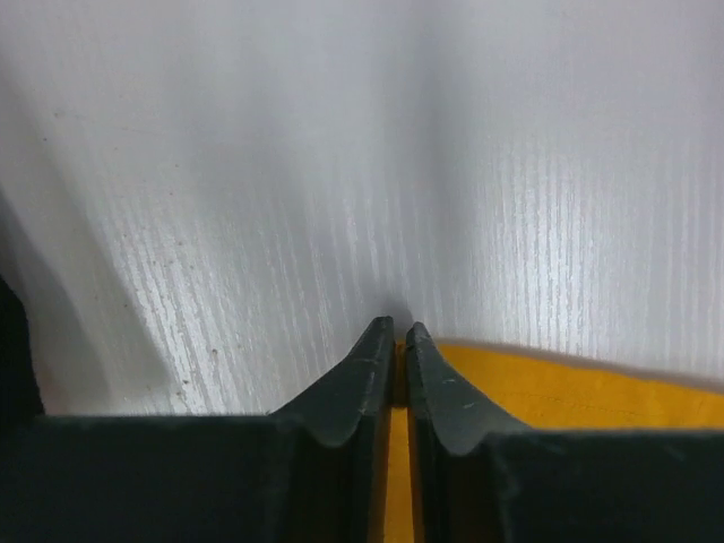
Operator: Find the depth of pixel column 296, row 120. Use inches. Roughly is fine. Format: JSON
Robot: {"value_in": 5}
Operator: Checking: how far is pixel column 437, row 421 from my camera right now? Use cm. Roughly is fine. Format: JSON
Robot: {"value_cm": 8}
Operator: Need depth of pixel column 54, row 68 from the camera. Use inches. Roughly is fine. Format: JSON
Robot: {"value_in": 5}
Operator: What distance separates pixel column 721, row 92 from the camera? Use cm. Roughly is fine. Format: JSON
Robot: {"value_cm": 13}
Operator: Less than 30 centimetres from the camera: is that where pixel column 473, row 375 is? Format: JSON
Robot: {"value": true}
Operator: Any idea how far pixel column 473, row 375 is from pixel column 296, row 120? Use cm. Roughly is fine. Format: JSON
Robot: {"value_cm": 9}
